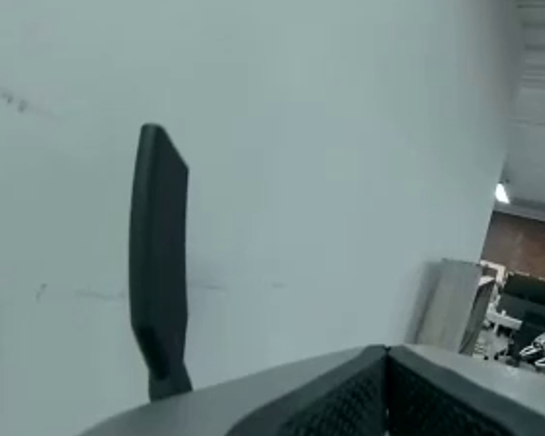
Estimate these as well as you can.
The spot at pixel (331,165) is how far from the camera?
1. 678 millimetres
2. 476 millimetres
2

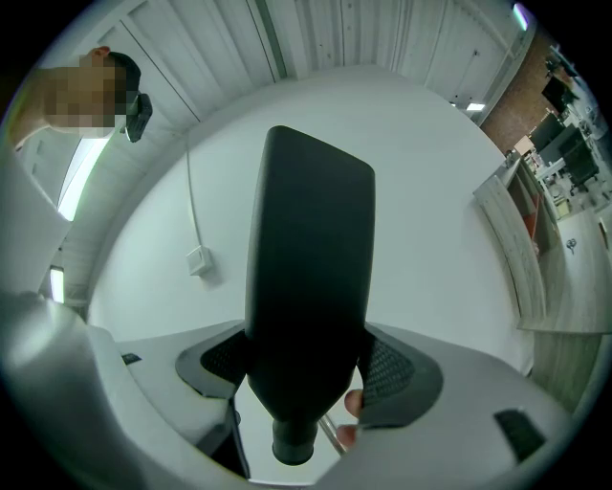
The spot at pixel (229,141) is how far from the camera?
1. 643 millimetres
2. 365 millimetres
1

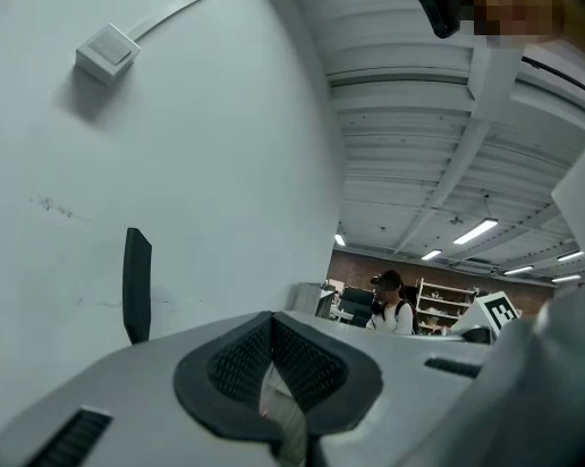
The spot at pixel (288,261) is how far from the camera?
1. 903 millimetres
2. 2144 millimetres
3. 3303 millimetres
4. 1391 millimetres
1

